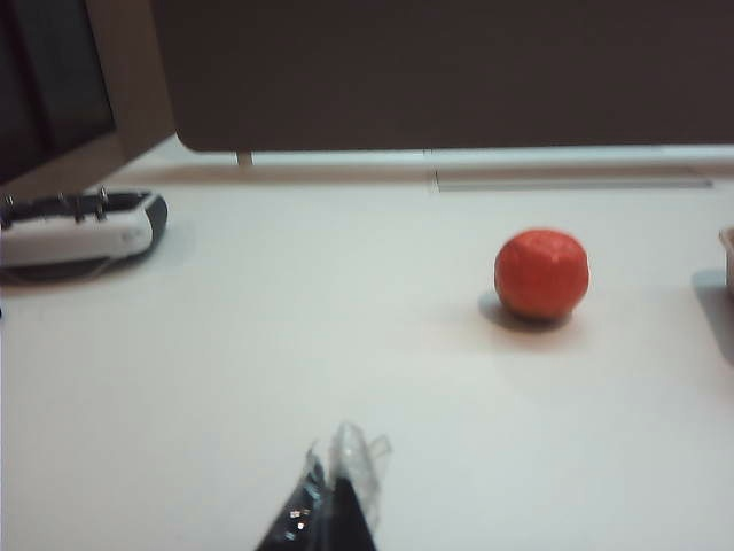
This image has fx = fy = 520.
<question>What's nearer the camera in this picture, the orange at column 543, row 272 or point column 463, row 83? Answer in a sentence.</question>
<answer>The nearer to the camera, of the orange at column 543, row 272 and point column 463, row 83, is the orange at column 543, row 272.</answer>
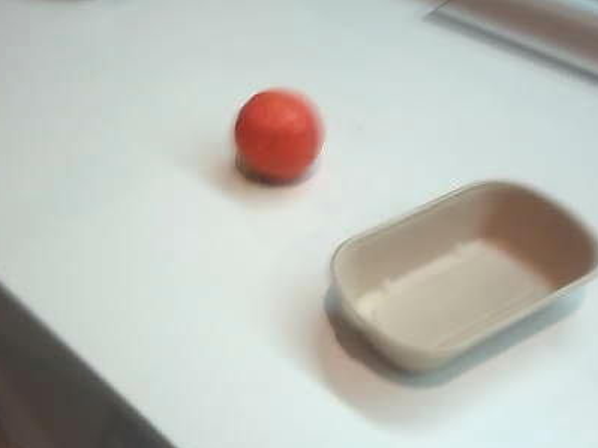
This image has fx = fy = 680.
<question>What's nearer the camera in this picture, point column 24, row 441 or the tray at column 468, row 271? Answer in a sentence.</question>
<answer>The nearer to the camera, of point column 24, row 441 and the tray at column 468, row 271, is the tray at column 468, row 271.</answer>
